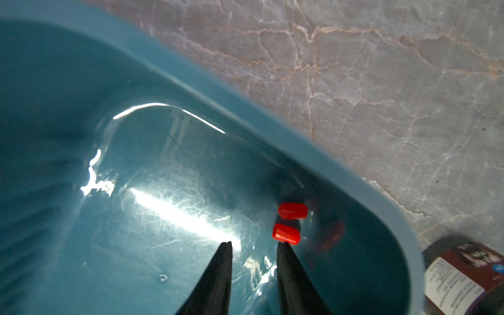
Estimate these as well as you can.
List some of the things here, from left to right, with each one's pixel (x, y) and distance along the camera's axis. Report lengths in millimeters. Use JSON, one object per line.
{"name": "small red cylinder", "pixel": [281, 232], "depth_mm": 112}
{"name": "small red cylinder", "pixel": [288, 211], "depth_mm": 112}

